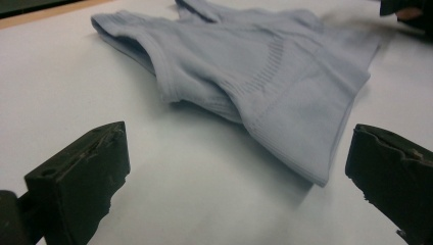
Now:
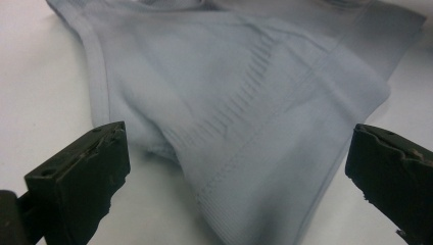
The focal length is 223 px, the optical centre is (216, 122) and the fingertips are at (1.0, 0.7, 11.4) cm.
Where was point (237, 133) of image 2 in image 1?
[271, 90]
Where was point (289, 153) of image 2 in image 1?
[311, 106]
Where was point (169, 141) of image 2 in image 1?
[225, 89]
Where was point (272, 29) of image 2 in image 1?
[280, 31]
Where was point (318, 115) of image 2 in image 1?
[324, 86]
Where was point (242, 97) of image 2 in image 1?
[269, 71]
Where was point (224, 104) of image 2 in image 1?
[257, 74]
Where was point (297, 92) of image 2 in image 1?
[307, 69]
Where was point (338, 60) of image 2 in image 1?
[331, 51]
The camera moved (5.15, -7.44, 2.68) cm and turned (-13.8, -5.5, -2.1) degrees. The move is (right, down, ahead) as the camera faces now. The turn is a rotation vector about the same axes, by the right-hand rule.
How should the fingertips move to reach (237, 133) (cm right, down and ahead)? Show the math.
Same point in image 1: (271, 90)
Lens distortion: small
Without the rotation = (271, 90) rotated by (13.8, 5.5, 2.1) degrees = (301, 33)
Parallax in y = 33 - 133 = -100 px
Pixels from centre = 33 - 122 = -89 px
Depth = (focal length * move down - pixels from centre * move ahead) / parallax = (223 * (-7.44) - (-89) * 2.68) / (-100) = (-1659.12 - (-238.52)) / (-100) = -1420.6 / (-100) = 14.2 cm
Right of the camera = (x - centre x) * depth / focal length = (237 - 216) * 14.2 / 223 = 1.3 cm
Down from the camera = (y - centre y) * depth / focal length = (133 - 122) * 14.2 / 223 = 0.7 cm
Offset = (right, down, depth) - fingertips = (1.3, 0.7, 14.2) - (1.0, 0.7, 11.4) = (0.3, 0.0, 2.8) cm
Between the fingers? no
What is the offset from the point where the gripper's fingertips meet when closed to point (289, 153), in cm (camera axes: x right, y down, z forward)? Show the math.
Same point in image 1: (311, 106)
Lens distortion: small
Without the rotation = (311, 106) rotated by (13.8, 5.5, 2.1) degrees = (344, 52)
Parallax in y = 52 - 153 = -101 px
Pixels from centre = 52 - 122 = -70 px
Depth = (focal length * move down - pixels from centre * move ahead) / parallax = (223 * (-7.44) - (-70) * 2.68) / (-101) = (-1659.12 - (-187.6)) / (-101) = -1471.52 / (-101) = 14.6 cm
Right of the camera = (x - centre x) * depth / focal length = (289 - 216) * 14.6 / 223 = 4.8 cm
Down from the camera = (y - centre y) * depth / focal length = (153 - 122) * 14.6 / 223 = 2.0 cm
Offset = (right, down, depth) - fingertips = (4.8, 2.0, 14.6) - (1.0, 0.7, 11.4) = (3.8, 1.3, 3.2) cm
Between the fingers? no
